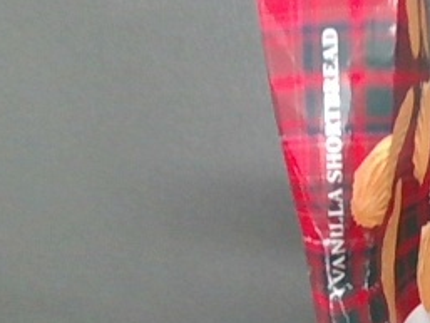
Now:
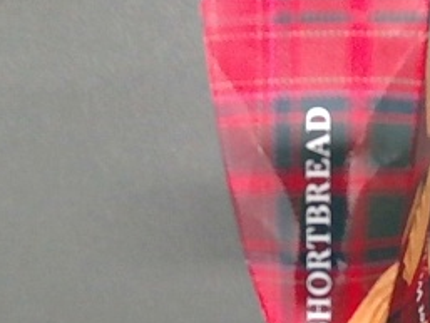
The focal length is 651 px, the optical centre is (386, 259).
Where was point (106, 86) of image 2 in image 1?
[207, 35]
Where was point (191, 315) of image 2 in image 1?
[253, 236]
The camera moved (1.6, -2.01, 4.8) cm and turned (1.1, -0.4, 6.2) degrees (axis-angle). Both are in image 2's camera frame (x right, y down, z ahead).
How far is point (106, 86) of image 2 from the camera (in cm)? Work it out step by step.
In image 1: (207, 35)
Lens distortion: small
Without the rotation = (207, 35) rotated by (-1.1, 0.4, -6.2) degrees = (191, 69)
Parallax in x = 191 - 106 = 85 px
Pixels from centre = 191 - 386 = -195 px
Depth = (focal length * move right - pixels from centre * move ahead) / parallax = (651 * 1.6 - (-195) * 4.8) / 85 = (1041.6 - (-936)) / 85 = 1977.6 / 85 = 23.3 cm
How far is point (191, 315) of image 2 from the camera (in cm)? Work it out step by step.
In image 1: (253, 236)
Lens distortion: small
Without the rotation = (253, 236) rotated by (-1.1, 0.4, -6.2) degrees = (257, 263)
Parallax in x = 257 - 191 = 66 px
Pixels from centre = 257 - 386 = -129 px
Depth = (focal length * move right - pixels from centre * move ahead) / parallax = (651 * 1.6 - (-129) * 4.8) / 66 = (1041.6 - (-619.2)) / 66 = 1660.8 / 66 = 25.2 cm
